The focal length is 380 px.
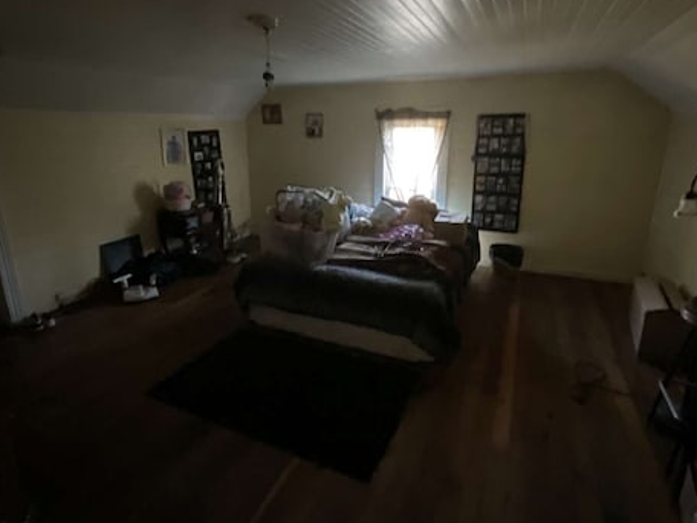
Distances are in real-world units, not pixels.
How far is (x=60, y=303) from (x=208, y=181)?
2.19 metres

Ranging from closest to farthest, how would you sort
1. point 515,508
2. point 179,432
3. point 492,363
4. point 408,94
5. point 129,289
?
point 515,508, point 179,432, point 492,363, point 129,289, point 408,94

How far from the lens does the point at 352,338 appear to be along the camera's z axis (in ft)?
9.22

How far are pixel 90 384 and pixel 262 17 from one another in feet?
8.26

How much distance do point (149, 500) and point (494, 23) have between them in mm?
3122

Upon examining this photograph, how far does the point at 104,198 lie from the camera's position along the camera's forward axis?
374cm

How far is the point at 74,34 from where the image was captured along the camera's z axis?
2201 mm

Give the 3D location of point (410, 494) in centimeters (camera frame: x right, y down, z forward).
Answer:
(28, 106, 184)

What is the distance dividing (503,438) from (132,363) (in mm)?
2458

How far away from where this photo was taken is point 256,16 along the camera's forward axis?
1.99 meters

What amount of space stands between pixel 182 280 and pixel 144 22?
108 inches

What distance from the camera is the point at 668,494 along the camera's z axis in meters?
1.85

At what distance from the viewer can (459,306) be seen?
352 cm

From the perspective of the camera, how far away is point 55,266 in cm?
342

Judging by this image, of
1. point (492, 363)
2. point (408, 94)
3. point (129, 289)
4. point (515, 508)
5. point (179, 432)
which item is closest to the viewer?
point (515, 508)

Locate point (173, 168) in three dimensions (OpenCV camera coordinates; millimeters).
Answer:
(-2114, -1130, 4415)

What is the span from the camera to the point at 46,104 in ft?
10.0

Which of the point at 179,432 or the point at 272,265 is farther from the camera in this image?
the point at 272,265

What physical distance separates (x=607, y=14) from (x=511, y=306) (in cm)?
243

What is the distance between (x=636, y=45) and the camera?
269 centimetres

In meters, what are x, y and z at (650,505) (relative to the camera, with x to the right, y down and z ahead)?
(1.33, 1.06, 1.80)

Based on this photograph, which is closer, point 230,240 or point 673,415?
point 673,415

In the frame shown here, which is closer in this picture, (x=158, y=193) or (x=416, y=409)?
(x=416, y=409)
